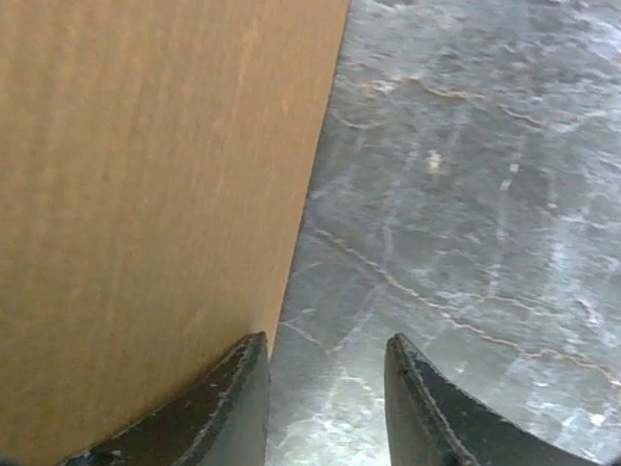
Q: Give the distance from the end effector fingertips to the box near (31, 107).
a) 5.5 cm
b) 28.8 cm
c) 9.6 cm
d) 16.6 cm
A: c)
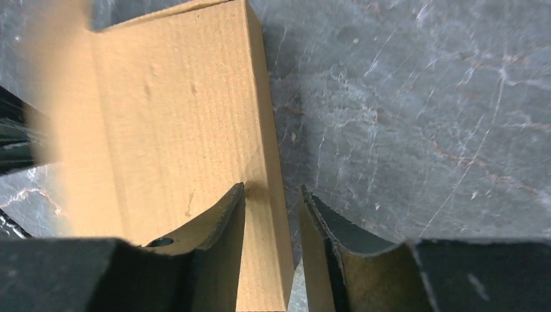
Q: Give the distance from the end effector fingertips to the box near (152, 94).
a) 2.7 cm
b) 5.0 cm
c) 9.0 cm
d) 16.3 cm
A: c)
